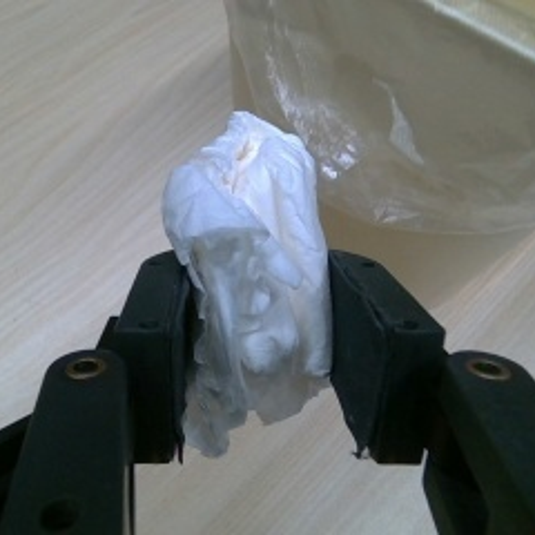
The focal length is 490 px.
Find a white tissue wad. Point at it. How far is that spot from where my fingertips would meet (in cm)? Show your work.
Where the fingertips would meet: at (259, 299), depth ≈ 11.4 cm
White tissue wad: at (239, 195), depth ≈ 9.5 cm
Forward = object depth - fingertip depth = 9.5 - 11.4 = -1.9 cm
Right of the fingertips ≈ -0.5 cm
Down from the fingertips ≈ -2.2 cm
Straight-line distance = √(forward² + right² + down²) = √((-1.9)² + (-0.5)² + (-2.2)²) = 2.9 cm
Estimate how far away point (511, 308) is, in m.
0.233
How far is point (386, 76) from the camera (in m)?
0.134
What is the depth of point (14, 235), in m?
0.259
